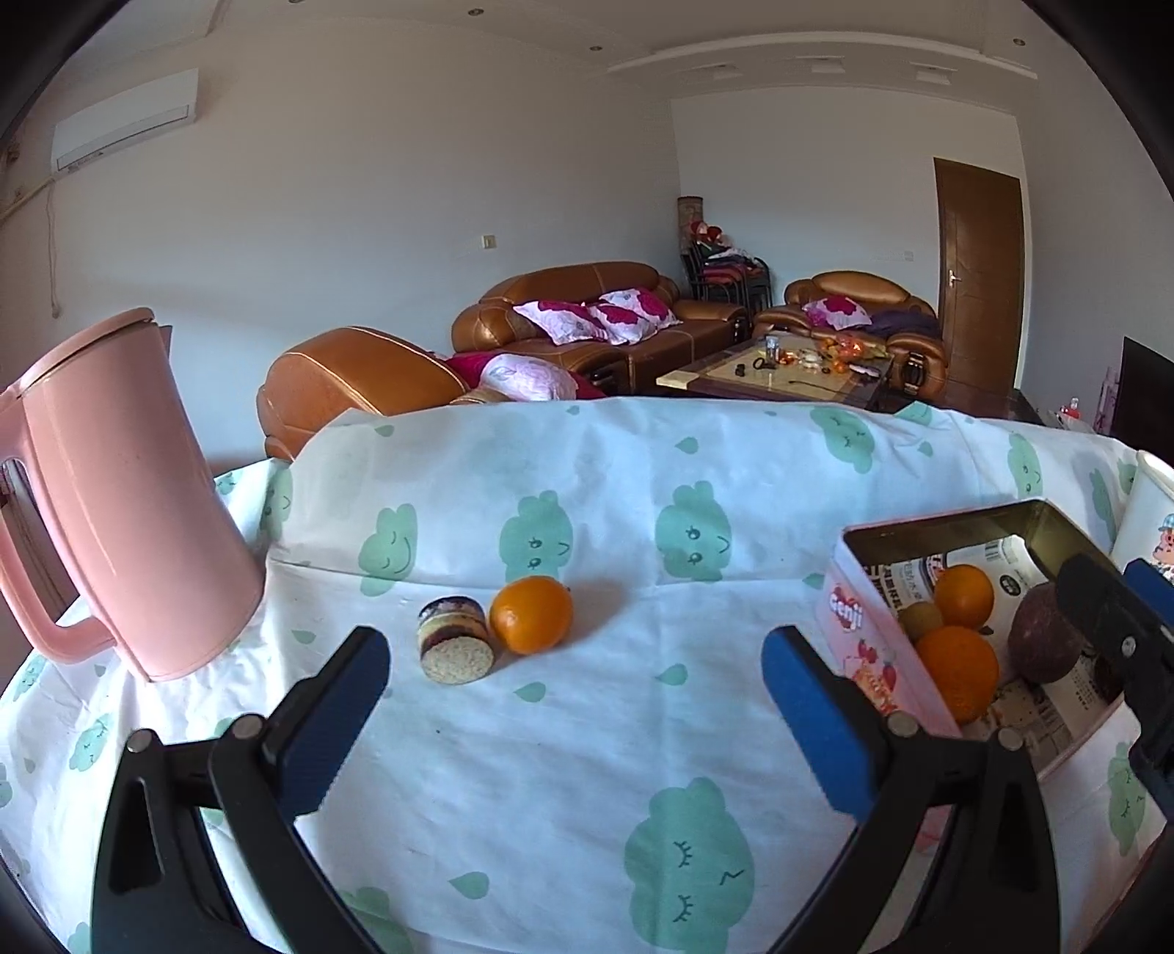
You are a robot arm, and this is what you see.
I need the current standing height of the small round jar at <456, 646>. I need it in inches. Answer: 1.1 inches
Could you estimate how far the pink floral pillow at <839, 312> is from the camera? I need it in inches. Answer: 108.2 inches
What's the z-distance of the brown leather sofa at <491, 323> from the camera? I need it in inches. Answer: 90.6 inches
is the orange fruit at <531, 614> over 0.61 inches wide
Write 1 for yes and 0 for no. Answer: 1
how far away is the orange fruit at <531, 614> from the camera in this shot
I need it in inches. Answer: 7.7 inches
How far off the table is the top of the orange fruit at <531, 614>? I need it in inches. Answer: 1.1 inches
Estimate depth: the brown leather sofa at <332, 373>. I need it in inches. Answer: 40.2 inches
